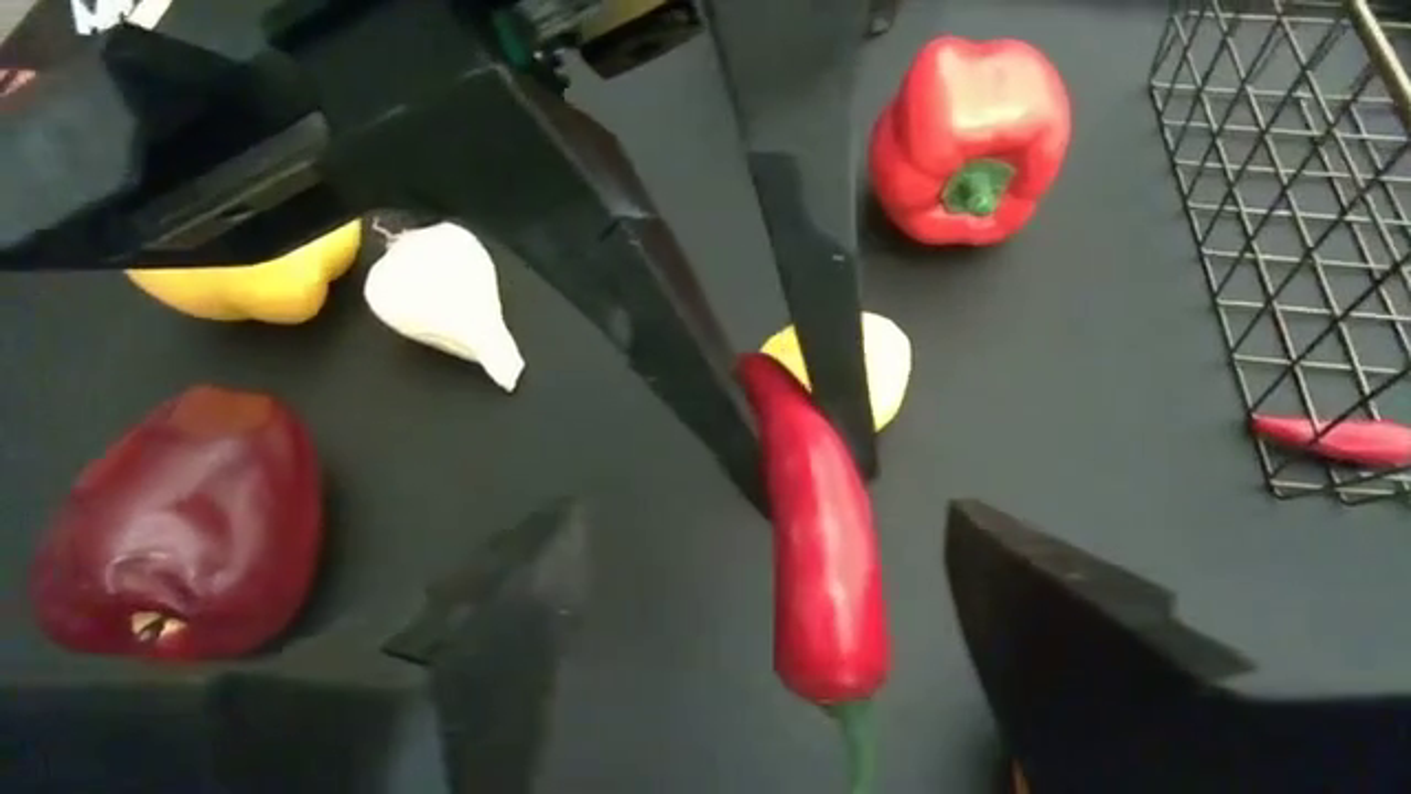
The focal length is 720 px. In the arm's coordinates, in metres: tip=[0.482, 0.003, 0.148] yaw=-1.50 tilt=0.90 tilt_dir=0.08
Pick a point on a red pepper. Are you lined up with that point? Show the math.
Red pepper: at (973, 131)
Where the gripper would land if lowered straight down: (779, 522)
Offset right in the picture ≈ 0.087 m
Offset up in the picture ≈ 0.185 m
Picture right, in the arm's axes = (cos(yaw), sin(yaw)) = (cos(-1.50), sin(-1.50)) = (0.071, -0.997)
Picture up, in the arm's axes = (-sin(yaw), cos(yaw)) = (0.997, 0.071)
Move = offset right × picture right + offset up × picture up = 0.087 × (0.071, -0.997) + 0.185 × (0.997, 0.071) = (0.191, -0.074) m
Target = tip + move = (0.482, 0.003) + (0.191, -0.074) = (0.673, -0.071) m
Length of the move = √(0.191² + (-0.074)²) = 0.205 m
Lined up (within 0.02 m)? 0.205 ≥ 0.02, so no
